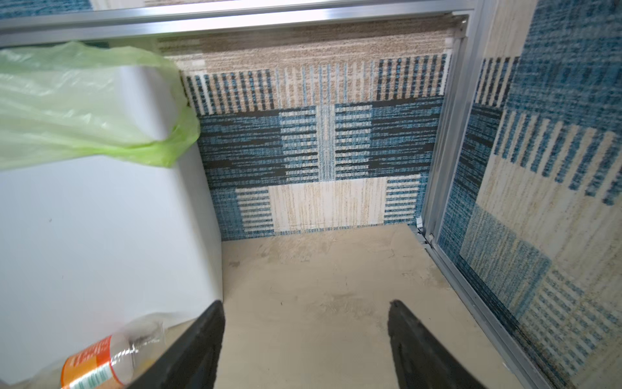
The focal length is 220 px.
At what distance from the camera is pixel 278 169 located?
1.468 ft

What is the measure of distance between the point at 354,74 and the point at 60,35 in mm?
433

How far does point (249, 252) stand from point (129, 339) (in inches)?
8.18

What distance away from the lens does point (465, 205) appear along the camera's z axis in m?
0.401

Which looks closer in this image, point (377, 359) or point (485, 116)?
point (377, 359)

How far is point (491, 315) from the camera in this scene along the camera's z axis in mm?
351

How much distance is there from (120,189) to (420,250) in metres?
0.463

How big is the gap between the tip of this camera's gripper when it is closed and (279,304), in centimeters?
28.1

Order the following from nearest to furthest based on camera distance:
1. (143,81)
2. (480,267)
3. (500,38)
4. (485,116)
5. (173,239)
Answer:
(143,81)
(173,239)
(500,38)
(485,116)
(480,267)

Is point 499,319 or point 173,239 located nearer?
point 173,239

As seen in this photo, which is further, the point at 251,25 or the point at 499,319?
the point at 499,319

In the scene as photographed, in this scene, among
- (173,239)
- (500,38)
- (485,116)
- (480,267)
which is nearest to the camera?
(173,239)

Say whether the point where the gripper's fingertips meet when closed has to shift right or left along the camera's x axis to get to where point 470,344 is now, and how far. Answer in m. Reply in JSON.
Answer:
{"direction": "right", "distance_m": 0.209}

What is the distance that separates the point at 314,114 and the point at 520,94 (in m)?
0.291

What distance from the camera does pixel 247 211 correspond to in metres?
0.485

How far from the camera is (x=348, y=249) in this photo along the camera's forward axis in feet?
1.434

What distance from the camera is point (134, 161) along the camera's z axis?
21.0cm

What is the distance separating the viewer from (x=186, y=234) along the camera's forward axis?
10.42 inches

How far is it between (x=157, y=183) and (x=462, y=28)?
467mm

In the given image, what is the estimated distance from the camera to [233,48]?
35.2cm

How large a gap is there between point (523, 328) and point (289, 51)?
517 millimetres

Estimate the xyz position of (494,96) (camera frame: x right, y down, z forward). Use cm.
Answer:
(27.5, -13.2, 32.2)

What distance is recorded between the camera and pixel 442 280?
361 millimetres

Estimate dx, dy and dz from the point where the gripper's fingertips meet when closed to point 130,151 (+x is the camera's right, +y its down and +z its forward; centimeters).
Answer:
(-16.5, -8.6, 11.1)

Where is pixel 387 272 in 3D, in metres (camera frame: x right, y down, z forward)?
(0.141, 0.131, 0.384)

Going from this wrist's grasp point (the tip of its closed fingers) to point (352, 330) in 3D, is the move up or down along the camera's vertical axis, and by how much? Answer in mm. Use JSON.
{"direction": "down", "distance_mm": 130}

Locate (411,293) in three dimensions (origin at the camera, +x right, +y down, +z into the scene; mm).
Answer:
(165, 150, 347)
